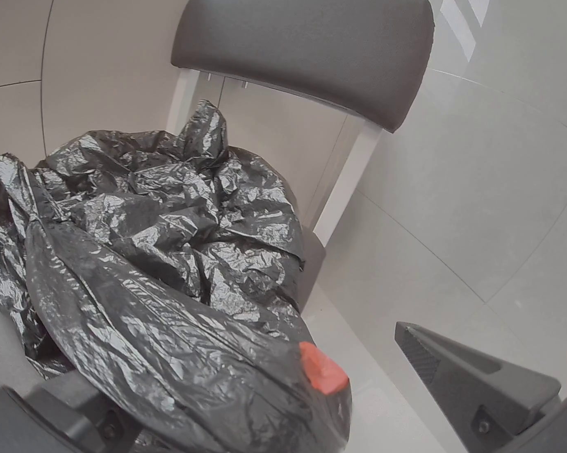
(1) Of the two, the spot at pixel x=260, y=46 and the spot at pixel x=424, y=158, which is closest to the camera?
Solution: The spot at pixel x=260, y=46 is closer to the camera.
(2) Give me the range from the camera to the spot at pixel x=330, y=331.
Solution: I'd say 68.9 centimetres.
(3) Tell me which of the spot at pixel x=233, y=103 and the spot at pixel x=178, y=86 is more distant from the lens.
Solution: The spot at pixel x=233, y=103 is the farther one.
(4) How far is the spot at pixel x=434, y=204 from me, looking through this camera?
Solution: 43.8 centimetres, roughly.
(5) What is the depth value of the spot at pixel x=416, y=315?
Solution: Around 49.6 centimetres.
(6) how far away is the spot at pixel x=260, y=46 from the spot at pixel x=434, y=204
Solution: About 48.3 centimetres apart.
